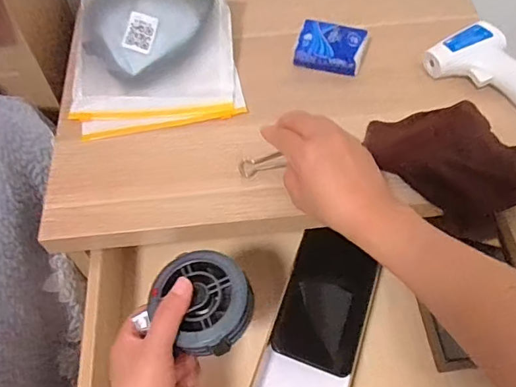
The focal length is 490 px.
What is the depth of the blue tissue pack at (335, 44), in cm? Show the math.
Endpoints: (296, 40), (364, 54)
Actual span ≈ 7.8 cm
Span in pixels = √((364 − 296)² + (54 − 40)²) = 69 px
Depth = focal length × actual span / span in pixels = 490 × 7.8 / 69 = 55.4 cm
